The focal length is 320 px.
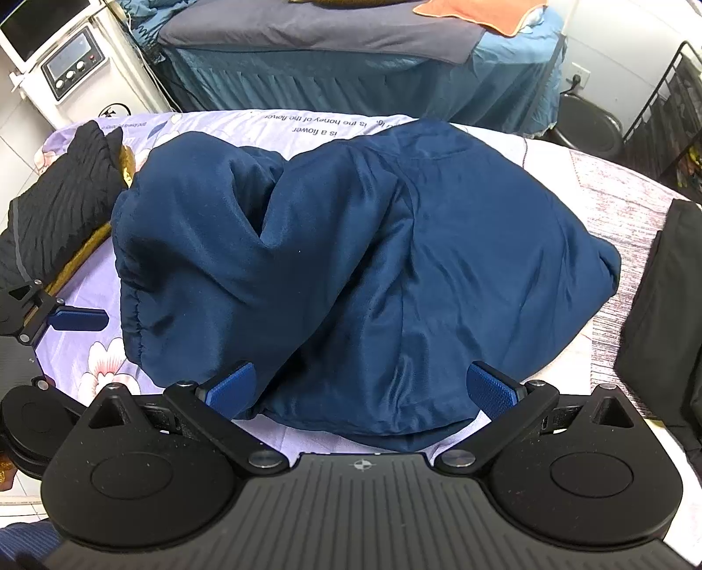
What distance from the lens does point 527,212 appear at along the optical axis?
327mm

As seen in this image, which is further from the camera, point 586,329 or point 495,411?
point 586,329

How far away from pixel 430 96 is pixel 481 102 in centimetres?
12.6

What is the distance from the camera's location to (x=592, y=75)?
858 mm

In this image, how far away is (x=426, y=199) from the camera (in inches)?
14.33

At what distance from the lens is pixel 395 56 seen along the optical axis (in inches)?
24.96

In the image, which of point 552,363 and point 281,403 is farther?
point 552,363

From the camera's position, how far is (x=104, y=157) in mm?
415

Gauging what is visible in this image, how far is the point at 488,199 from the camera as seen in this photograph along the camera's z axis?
0.345 metres

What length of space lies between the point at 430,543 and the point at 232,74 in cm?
136.4

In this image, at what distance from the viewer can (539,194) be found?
328mm

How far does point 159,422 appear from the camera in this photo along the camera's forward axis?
2.93 inches

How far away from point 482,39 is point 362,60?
319 millimetres

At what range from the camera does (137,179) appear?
138mm

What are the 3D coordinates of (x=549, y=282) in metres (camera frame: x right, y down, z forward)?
(0.192, -0.005, 0.298)

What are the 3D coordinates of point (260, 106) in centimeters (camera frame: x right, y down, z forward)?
(-38.8, -70.4, 110.1)

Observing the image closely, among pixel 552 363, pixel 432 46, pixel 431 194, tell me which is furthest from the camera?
pixel 432 46

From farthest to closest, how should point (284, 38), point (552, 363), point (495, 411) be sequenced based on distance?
point (284, 38), point (552, 363), point (495, 411)

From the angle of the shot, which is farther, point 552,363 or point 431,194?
point 431,194

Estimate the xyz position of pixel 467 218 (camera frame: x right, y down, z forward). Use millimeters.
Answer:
(116, -74, 337)

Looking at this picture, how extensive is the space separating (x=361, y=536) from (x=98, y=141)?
0.673 metres

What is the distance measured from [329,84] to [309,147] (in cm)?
53.1

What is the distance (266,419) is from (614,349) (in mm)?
408
